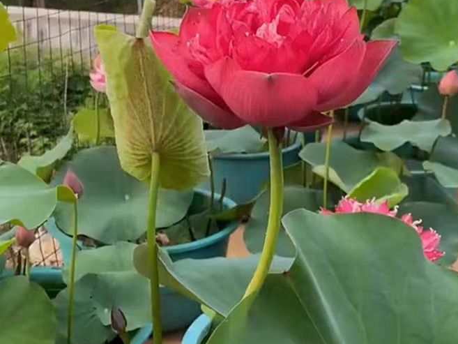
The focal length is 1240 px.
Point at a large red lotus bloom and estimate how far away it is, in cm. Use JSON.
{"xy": [270, 58], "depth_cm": 94.0}
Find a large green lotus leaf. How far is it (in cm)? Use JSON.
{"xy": [150, 114], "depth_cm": 113.4}
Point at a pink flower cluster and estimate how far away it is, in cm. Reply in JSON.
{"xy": [384, 210], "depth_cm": 128.6}
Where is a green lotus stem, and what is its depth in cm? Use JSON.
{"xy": [153, 258], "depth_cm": 110.2}
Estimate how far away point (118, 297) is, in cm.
148.4
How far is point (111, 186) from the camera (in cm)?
190.2
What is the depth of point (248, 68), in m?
0.941
